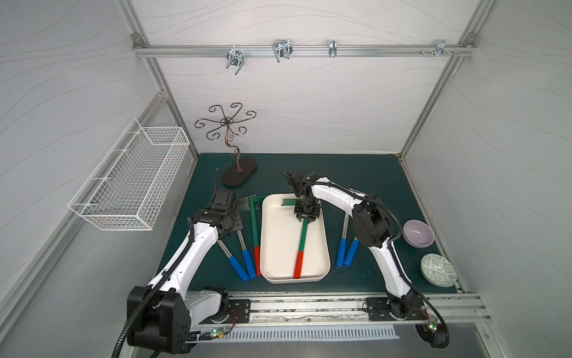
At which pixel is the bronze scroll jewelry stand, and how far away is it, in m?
(236, 172), 1.141 m
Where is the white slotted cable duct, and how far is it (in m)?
(235, 332), 0.718 m
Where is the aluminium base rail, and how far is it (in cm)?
(270, 308), 76.4 cm
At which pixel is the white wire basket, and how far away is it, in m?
(129, 189), 0.699 m
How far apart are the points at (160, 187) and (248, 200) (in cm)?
42.5
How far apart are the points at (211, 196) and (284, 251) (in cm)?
38.8
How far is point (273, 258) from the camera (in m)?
0.86
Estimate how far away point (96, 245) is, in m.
0.62
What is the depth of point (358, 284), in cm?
81.9
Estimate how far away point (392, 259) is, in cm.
62.3
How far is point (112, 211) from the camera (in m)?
0.64
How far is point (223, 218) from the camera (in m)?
0.59
